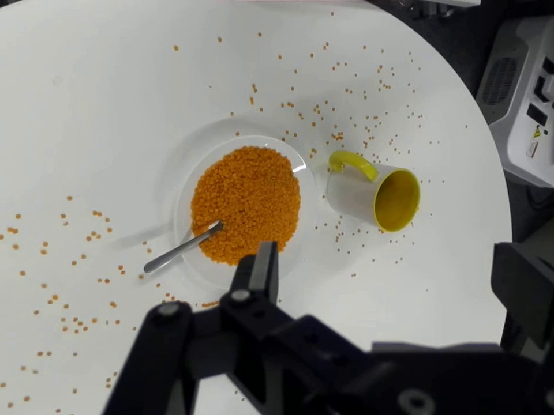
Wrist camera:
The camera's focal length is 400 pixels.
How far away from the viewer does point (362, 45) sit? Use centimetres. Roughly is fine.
52 centimetres

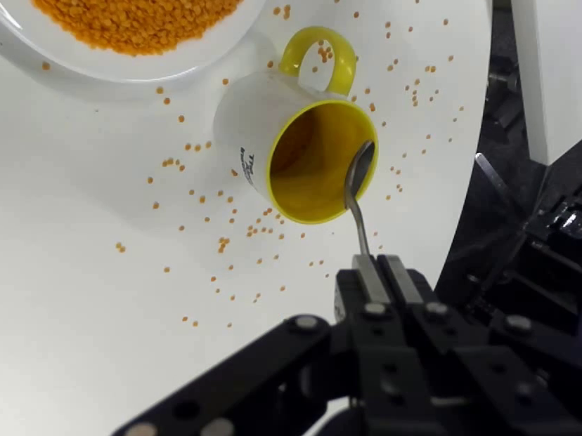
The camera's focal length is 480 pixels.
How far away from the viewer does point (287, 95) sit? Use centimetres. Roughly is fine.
30 centimetres

